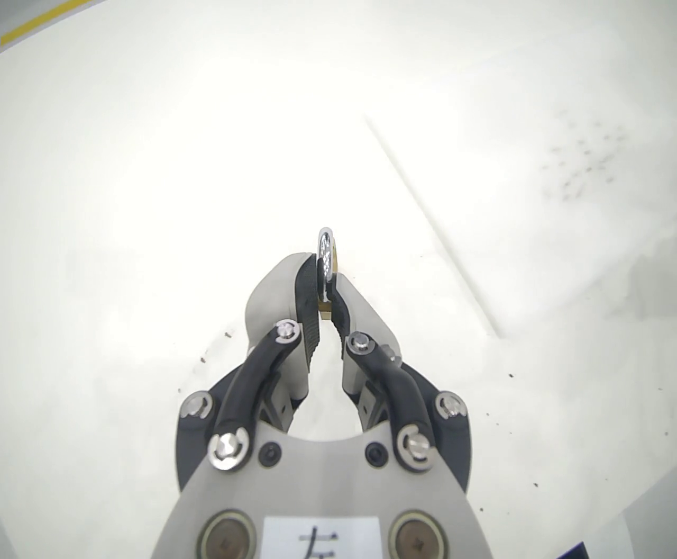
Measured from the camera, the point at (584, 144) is 20 cm away.
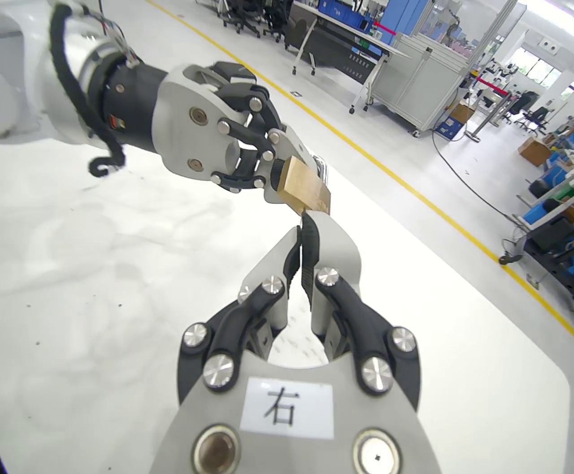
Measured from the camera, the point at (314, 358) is 25 cm away.
